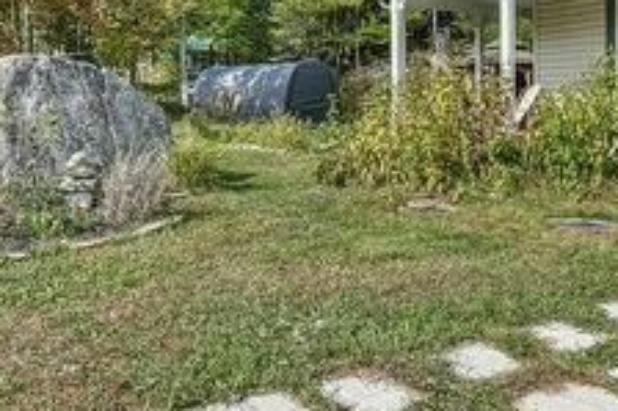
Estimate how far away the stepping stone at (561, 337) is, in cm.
325.0
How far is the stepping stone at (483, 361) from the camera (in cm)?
299.0
